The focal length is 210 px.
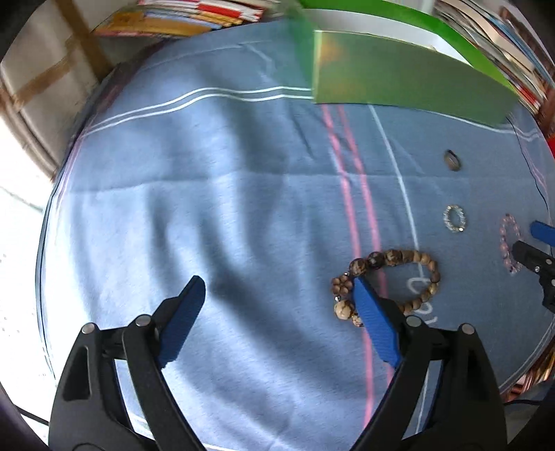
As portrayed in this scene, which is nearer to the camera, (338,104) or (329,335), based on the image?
(329,335)

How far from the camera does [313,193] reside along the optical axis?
13.9 cm

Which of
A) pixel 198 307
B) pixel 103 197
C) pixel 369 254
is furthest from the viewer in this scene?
pixel 103 197

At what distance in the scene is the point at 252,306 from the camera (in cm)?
11.9

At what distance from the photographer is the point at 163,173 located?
155mm

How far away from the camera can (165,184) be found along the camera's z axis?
0.496 ft

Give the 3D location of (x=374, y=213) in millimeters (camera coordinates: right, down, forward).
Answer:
(64, -5, 132)

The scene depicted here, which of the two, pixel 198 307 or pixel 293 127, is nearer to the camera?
pixel 198 307

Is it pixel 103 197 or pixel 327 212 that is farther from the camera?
pixel 103 197

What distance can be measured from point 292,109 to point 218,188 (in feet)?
0.307

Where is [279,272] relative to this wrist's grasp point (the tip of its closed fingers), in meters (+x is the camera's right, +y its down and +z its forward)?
(0.002, -0.004, -0.006)

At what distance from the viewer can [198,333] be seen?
11.4 centimetres

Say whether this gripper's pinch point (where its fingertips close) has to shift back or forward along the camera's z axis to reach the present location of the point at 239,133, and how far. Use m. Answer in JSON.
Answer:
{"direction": "forward", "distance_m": 0.027}

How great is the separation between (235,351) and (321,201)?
0.357ft

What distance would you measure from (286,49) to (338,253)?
24.7 centimetres

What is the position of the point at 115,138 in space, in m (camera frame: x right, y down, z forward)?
(-0.186, -0.094, 0.180)

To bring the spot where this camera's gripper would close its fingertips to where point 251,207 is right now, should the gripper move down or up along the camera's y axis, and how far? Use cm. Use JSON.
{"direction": "up", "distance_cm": 4.3}

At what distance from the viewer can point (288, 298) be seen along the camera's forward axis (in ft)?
0.390

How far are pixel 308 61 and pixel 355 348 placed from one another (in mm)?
224

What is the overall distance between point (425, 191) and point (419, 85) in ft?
0.326

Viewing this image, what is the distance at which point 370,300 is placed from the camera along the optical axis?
8.9 centimetres

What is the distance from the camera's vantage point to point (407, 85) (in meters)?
0.134

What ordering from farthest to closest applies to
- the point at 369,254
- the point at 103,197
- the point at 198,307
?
the point at 103,197, the point at 369,254, the point at 198,307

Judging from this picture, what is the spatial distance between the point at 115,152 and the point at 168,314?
0.198 m

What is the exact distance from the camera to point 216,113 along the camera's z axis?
0.166m

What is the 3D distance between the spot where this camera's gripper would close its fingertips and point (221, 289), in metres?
0.035

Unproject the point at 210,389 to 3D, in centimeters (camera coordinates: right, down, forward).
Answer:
(-4.3, 10.9, 10.0)
